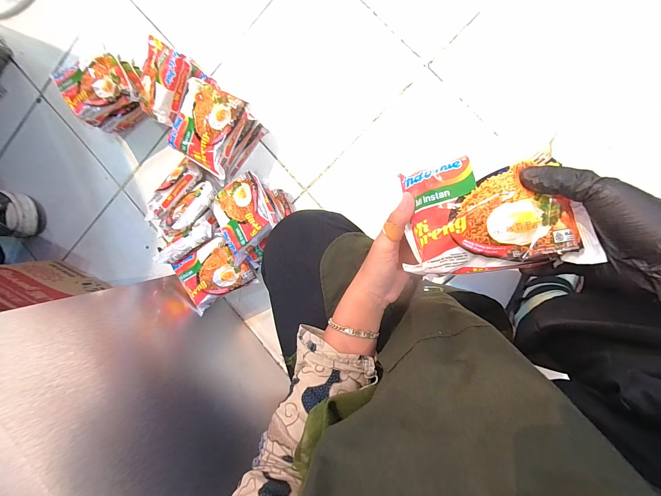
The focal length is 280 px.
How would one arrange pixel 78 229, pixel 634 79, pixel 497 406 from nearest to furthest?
pixel 497 406 → pixel 634 79 → pixel 78 229

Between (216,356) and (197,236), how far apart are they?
0.813 ft

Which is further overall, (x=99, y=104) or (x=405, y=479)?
(x=99, y=104)

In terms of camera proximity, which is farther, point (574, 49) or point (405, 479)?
point (574, 49)

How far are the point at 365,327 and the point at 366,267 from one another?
0.220 feet

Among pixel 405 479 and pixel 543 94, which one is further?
pixel 543 94

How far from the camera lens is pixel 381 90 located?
507mm

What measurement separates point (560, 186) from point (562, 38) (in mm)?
421

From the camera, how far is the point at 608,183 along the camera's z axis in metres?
0.194

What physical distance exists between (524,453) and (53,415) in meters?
0.394

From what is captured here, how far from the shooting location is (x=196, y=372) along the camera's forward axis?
53.4cm

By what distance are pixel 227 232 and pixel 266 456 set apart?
1.051 feet

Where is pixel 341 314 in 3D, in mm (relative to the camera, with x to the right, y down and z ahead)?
(13, 74, 315)

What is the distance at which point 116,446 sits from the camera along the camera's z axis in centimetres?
31.7

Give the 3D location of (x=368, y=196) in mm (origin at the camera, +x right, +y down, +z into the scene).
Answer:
(71, -98, 538)

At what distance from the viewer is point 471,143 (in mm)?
488

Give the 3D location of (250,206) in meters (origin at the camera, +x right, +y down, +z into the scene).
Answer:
(-0.131, -0.069, 0.464)

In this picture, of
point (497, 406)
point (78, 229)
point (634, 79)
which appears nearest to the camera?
point (497, 406)

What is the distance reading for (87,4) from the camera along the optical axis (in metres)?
0.592

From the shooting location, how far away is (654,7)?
16.87 inches

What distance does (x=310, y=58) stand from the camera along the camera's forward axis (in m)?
0.524

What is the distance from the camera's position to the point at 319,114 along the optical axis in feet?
1.764

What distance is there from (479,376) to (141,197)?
690 mm
